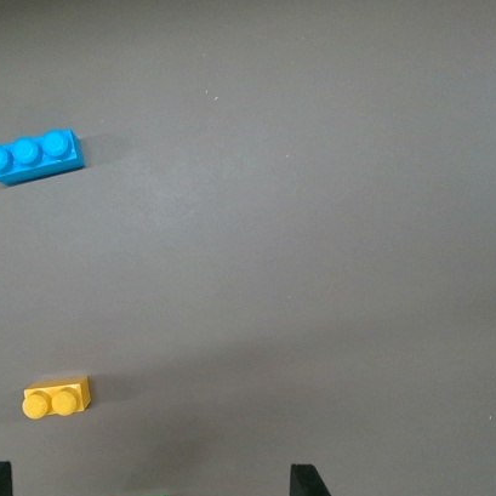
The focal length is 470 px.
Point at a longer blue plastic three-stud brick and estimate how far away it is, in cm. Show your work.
Position in the image: (29, 158)
Endpoints: (27, 137), (37, 177)
Span in the image = sqrt((37 - 27)^2 + (177 - 137)^2) = 41 px
Physical span ≈ 4.4 cm
Distance = focal length * physical span / span in the image = 470 * 4.4 / 41 = 50.4 cm
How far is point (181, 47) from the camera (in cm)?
51.4
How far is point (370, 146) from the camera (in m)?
0.522
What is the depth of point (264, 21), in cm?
51.2
